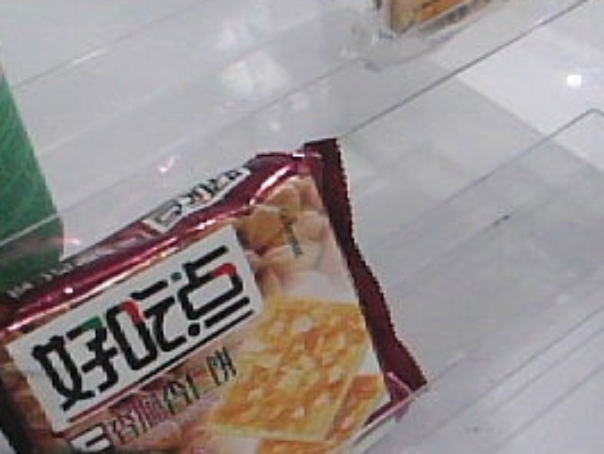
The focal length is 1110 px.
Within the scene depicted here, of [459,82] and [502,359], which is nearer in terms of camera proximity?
[502,359]

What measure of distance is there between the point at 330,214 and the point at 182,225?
5.6 centimetres

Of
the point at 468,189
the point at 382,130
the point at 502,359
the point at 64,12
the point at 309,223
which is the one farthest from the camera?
the point at 64,12

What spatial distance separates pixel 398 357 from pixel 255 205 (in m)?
0.097

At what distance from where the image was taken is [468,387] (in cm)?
46.8

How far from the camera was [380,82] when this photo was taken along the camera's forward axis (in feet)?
1.460

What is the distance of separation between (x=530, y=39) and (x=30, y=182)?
0.358 metres

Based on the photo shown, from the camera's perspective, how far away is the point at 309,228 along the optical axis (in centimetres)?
39.4

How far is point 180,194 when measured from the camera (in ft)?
1.298

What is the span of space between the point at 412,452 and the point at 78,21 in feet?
1.299

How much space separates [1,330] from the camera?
1.152 ft

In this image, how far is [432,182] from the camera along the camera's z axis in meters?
0.568

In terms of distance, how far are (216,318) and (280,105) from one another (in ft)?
0.285

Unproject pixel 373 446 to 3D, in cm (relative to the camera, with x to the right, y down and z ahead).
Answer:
(2.9, 9.0, 45.1)

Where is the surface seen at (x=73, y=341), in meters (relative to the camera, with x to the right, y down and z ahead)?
(-0.070, 0.036, 0.358)

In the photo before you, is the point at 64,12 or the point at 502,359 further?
the point at 64,12

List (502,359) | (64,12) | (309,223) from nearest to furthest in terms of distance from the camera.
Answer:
(309,223), (502,359), (64,12)

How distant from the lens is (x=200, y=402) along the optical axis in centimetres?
38.7

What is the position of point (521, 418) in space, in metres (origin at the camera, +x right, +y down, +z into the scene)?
(0.091, 0.080, 0.452)

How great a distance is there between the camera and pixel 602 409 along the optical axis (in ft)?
1.478

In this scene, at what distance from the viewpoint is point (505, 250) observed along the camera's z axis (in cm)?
52.4

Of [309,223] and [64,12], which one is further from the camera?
[64,12]

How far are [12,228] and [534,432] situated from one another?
217mm
